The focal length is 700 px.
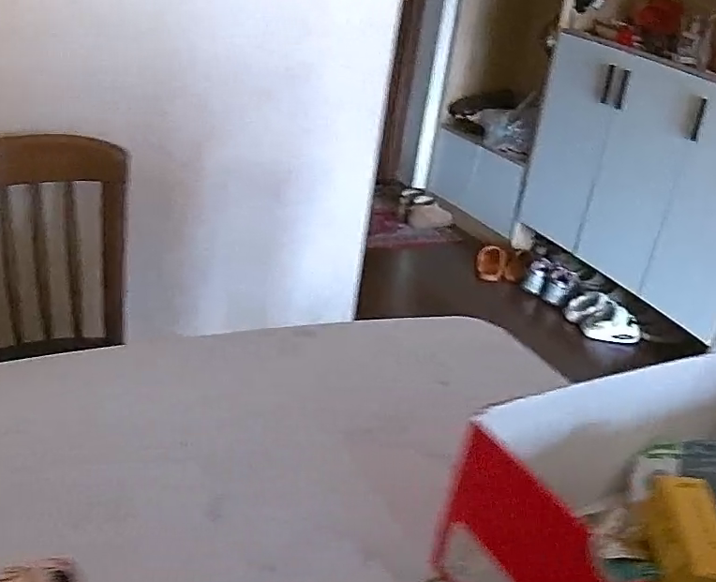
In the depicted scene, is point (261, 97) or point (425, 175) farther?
point (425, 175)

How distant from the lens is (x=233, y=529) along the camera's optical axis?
15.66 inches

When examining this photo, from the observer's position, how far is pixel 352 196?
1421 mm

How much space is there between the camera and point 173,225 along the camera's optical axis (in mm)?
1257

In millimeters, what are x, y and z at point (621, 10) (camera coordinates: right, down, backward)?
(1016, -1148, -2489)

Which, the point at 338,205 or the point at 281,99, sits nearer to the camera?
the point at 281,99

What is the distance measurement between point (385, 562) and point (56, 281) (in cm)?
91.3

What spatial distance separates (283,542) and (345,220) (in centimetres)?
108.7

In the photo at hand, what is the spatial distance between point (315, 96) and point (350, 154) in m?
0.15

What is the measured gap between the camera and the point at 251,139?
49.51 inches

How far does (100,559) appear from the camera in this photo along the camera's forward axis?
1.181 ft

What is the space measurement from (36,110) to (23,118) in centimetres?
2.4

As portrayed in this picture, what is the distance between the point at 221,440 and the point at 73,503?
0.374ft

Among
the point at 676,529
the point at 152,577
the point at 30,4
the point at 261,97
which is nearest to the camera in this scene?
the point at 676,529

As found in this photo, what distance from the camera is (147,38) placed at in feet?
3.54

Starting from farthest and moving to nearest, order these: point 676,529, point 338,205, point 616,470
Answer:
1. point 338,205
2. point 616,470
3. point 676,529

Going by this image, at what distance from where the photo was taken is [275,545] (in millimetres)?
391

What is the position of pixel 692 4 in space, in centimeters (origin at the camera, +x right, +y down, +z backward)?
(122.4, -113.5, -227.8)

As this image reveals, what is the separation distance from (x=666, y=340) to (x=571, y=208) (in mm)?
596

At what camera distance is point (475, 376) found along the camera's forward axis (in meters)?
0.59

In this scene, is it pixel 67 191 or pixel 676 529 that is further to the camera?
pixel 67 191

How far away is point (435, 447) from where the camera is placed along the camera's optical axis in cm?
49.7

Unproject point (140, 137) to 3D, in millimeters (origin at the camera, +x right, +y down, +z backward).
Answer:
(-368, -274, -1151)
